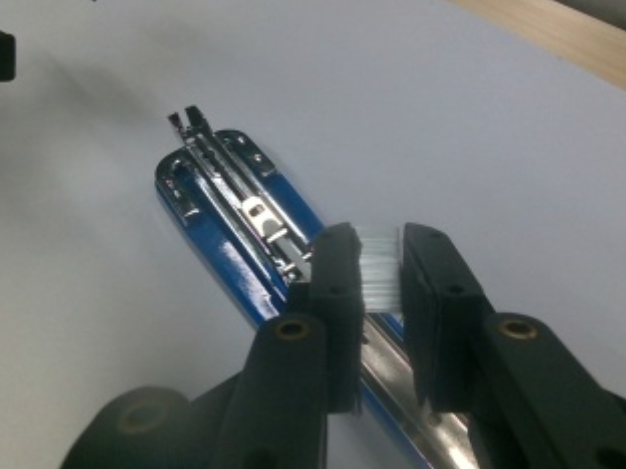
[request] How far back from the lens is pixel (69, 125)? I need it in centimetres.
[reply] ~27.9 cm
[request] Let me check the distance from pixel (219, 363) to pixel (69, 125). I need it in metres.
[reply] ~0.193 m
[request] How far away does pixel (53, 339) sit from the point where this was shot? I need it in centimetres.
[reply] ~19.4 cm
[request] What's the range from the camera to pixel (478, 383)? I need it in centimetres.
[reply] ~7.1 cm
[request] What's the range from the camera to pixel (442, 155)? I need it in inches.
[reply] ~9.3 in
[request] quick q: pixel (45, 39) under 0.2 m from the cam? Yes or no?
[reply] no
